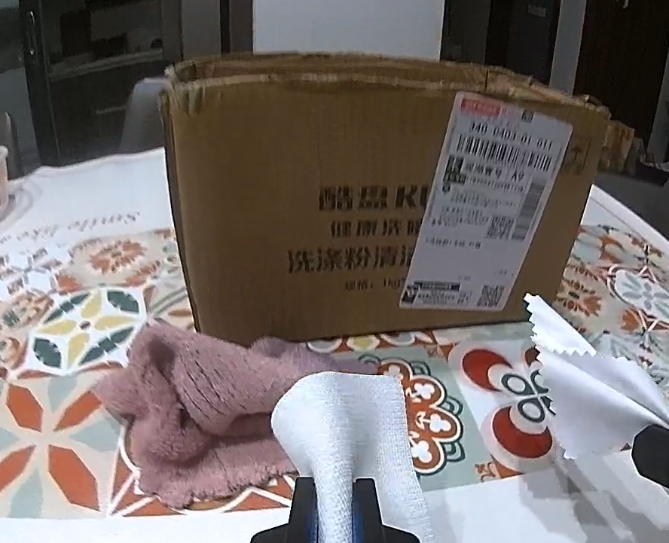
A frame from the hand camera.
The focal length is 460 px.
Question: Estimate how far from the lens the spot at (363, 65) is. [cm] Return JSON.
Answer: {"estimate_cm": 32}

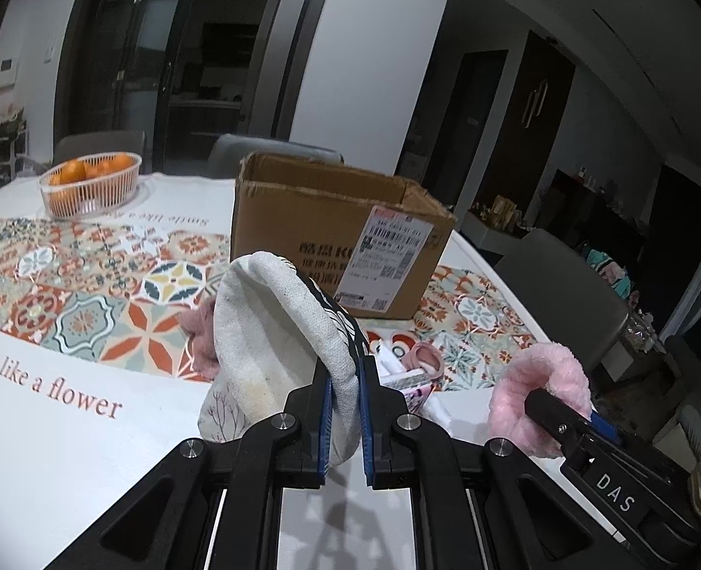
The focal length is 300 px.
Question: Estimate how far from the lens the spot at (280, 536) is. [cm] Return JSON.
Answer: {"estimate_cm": 15}

